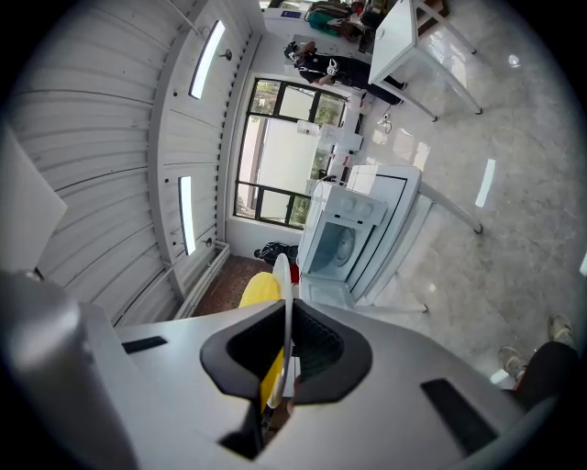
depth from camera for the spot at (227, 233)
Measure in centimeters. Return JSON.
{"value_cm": 370.4}
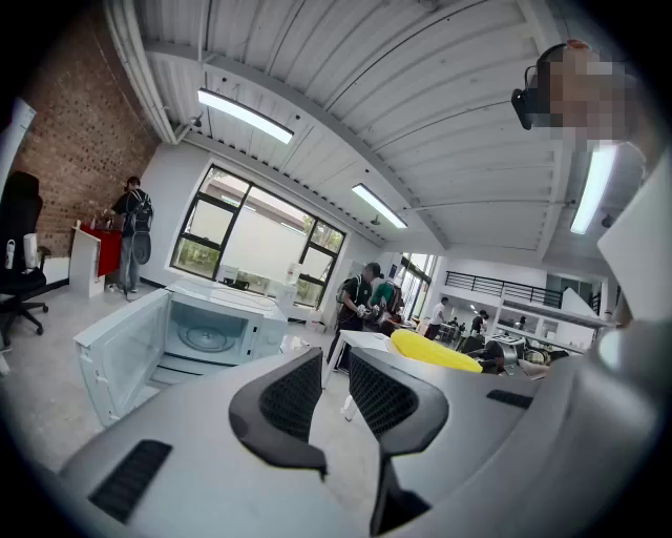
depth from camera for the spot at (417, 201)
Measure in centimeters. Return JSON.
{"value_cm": 230.8}
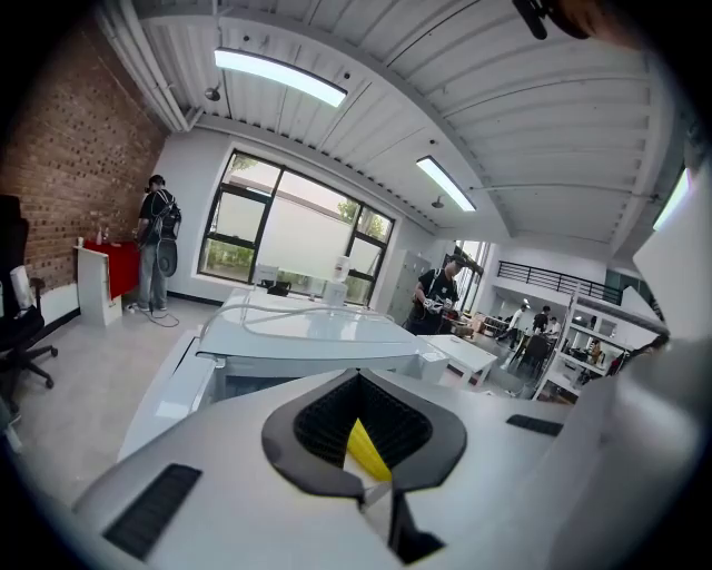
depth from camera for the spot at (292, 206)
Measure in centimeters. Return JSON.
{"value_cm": 280.8}
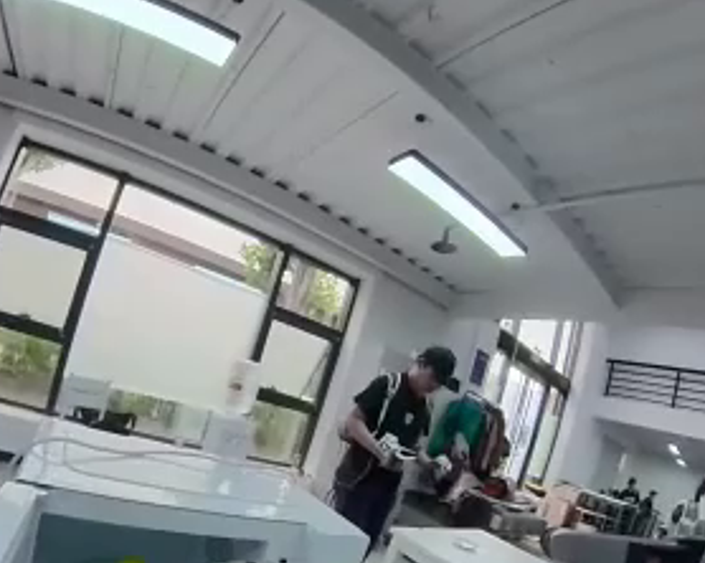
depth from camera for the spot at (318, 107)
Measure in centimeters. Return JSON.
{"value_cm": 248.1}
